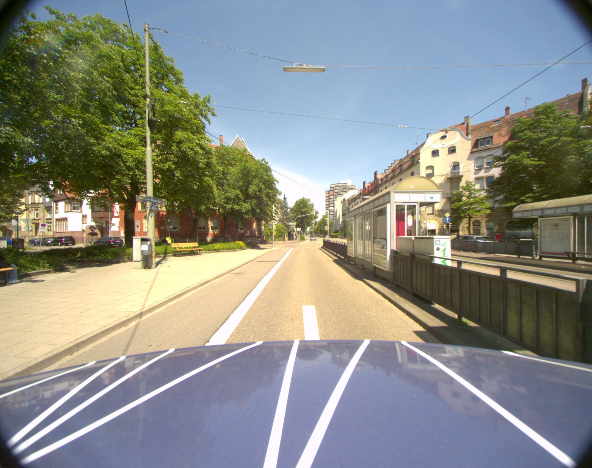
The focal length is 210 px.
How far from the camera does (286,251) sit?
68.8 feet

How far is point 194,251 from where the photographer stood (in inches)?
538

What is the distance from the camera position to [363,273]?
8.20 metres

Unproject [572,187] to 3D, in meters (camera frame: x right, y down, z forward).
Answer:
(21.16, -3.76, 16.00)

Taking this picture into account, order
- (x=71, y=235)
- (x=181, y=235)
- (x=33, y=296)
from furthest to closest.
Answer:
(x=71, y=235) > (x=181, y=235) > (x=33, y=296)

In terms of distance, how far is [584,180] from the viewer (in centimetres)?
1489

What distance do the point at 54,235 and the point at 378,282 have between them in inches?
2549

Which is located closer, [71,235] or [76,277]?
[76,277]

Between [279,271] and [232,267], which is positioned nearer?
[279,271]

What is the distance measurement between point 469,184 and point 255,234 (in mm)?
37143

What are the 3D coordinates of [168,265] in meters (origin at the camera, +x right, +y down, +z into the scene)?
(-6.44, 1.48, 10.39)

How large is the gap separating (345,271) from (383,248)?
3232 millimetres

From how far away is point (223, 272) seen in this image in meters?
9.21

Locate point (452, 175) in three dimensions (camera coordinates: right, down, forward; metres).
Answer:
(26.60, -10.43, 35.63)

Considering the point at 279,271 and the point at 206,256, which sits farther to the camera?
the point at 206,256

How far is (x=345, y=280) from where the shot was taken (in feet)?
24.7

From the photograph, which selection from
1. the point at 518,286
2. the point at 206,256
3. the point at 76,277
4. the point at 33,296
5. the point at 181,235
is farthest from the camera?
the point at 181,235

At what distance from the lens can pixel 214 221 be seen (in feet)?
120

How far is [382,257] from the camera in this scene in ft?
19.7

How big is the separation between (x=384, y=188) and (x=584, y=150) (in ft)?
137

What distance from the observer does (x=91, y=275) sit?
7.69 meters

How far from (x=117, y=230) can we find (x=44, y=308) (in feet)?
159

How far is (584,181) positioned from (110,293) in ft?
91.2
